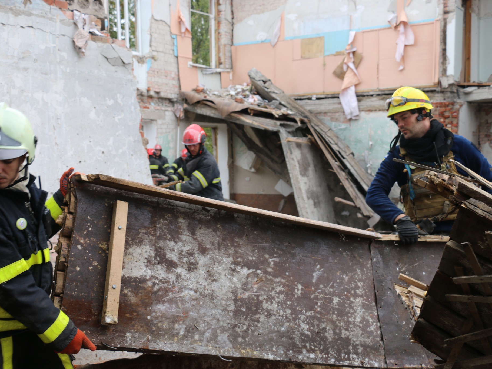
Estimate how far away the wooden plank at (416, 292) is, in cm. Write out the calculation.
Endpoints: (408, 287), (425, 295)
Real span ≈ 12.0 cm
Span in the image = √((425 - 408)² + (295 - 287)²) = 19 px
Focal length ≈ 410 px
Distance from the camera = focal length · real span / span in the image = 410 · 12.0 / 19 = 258.9 cm
